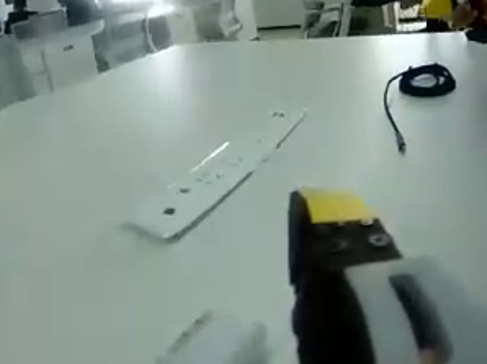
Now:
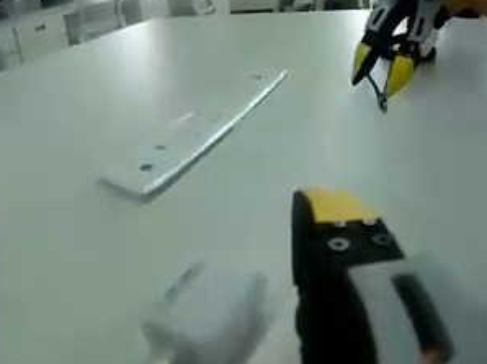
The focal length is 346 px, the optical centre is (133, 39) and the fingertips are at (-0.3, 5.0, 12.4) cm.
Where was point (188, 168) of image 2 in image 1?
[209, 213]
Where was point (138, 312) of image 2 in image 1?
[152, 352]
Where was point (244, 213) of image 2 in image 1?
[256, 259]
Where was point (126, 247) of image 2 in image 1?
[146, 290]
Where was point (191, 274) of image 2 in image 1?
[201, 321]
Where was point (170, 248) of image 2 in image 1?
[186, 295]
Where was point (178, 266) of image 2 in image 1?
[192, 314]
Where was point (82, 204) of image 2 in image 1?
[105, 248]
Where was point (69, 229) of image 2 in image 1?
[94, 270]
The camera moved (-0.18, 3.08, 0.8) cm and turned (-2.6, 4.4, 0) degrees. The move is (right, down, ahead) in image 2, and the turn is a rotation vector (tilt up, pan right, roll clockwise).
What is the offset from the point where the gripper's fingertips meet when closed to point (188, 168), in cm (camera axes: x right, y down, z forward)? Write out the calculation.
In image 1: (209, 213)
Lens distortion: too large to triangulate
Depth by eye ≈ 26.6 cm
Right of the camera ≈ 4.5 cm
Down from the camera ≈ 10.6 cm
Offset = (right, down, depth) − fingertips = (4.5, 10.6, 26.6) − (-0.3, 5.0, 12.4) = (4.8, 5.6, 14.2) cm
Would the fingertips close on that exact spot? no
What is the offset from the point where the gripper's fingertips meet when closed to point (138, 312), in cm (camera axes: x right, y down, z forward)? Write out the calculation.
In image 1: (152, 352)
Lens distortion: too large to triangulate
Depth by eye ≈ 13.5 cm
Right of the camera ≈ 0.2 cm
Down from the camera ≈ 13.9 cm
Offset = (right, down, depth) − fingertips = (0.2, 13.9, 13.5) − (-0.3, 5.0, 12.4) = (0.5, 8.9, 1.1) cm
Would the fingertips close on that exact spot? no
